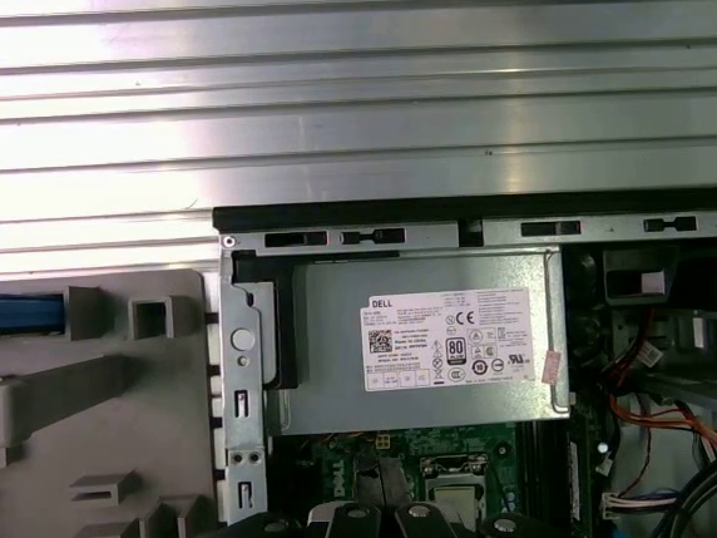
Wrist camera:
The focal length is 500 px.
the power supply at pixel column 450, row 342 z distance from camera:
223 mm
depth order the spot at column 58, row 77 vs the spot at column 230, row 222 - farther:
The spot at column 58, row 77
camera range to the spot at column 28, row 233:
376 mm
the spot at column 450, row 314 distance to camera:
224 mm
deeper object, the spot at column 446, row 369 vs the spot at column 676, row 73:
The spot at column 676, row 73
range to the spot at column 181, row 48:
389 mm
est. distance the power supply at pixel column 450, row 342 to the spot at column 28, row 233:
339 mm
